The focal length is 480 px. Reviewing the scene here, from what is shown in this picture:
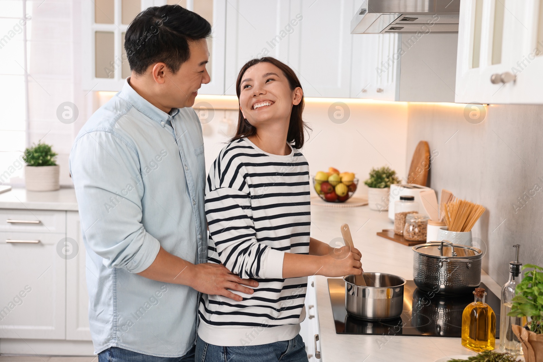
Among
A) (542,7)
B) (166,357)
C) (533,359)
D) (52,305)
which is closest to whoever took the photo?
(542,7)

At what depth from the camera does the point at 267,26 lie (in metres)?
2.72

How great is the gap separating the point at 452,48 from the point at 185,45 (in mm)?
1335

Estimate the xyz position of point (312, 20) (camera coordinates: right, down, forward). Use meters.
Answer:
(0.23, -0.90, 2.71)

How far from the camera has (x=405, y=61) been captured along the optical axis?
2.10 metres

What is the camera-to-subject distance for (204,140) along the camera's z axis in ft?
10.4

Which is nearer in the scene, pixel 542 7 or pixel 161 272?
pixel 542 7

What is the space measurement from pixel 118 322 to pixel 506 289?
2.92 feet

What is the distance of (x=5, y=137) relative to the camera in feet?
10.2

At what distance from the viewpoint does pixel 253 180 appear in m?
1.12

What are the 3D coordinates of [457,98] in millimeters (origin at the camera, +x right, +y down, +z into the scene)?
(369, -163, 952)

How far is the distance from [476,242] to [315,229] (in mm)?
728

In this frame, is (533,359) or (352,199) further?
(352,199)

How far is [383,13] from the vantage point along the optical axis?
4.39 feet

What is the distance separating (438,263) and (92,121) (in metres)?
0.97

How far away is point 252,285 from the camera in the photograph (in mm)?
1118

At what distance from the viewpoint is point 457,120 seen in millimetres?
2014

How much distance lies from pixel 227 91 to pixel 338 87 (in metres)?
0.64

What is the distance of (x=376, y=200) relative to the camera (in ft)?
9.12

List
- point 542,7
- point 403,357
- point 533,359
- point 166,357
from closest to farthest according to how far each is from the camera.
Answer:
point 542,7 < point 533,359 < point 403,357 < point 166,357

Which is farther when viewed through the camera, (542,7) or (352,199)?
(352,199)

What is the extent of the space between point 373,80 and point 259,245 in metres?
1.82

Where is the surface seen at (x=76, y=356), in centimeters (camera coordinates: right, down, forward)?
(-113, 101, 278)
